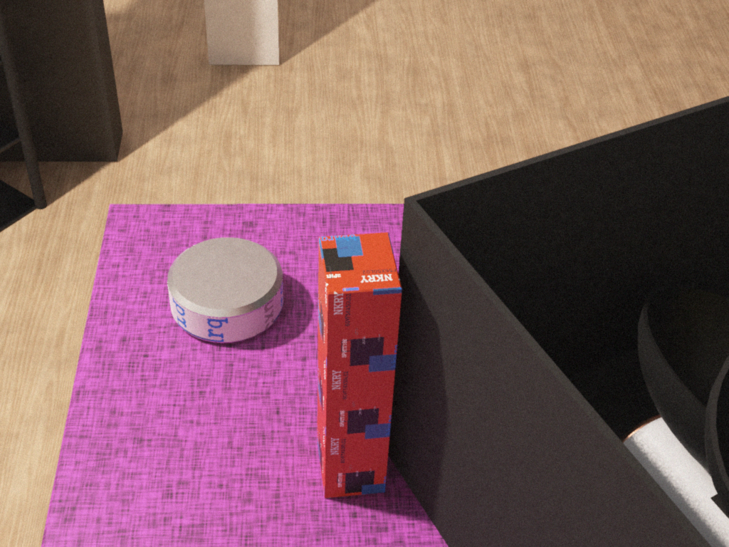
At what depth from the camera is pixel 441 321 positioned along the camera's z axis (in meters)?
0.573

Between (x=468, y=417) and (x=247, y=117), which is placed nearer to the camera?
(x=468, y=417)

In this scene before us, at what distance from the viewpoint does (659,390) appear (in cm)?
60.1

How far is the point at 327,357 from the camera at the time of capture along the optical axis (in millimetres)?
595

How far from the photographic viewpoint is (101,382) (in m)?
0.753

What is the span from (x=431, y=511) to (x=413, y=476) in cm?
2.5

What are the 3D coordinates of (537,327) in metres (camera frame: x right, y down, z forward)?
(0.114, 0.036, 0.705)

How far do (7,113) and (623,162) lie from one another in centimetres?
162.0

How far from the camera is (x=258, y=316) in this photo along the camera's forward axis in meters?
0.773

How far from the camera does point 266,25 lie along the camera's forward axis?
229.4 centimetres

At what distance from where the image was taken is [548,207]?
627 mm

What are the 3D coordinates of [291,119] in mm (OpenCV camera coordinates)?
(-152, -322, 2225)

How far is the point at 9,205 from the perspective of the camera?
198.7cm

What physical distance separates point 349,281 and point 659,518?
0.677 ft

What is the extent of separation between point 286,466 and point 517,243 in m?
0.216

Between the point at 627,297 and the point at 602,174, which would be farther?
the point at 627,297

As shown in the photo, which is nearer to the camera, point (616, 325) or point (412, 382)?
point (412, 382)
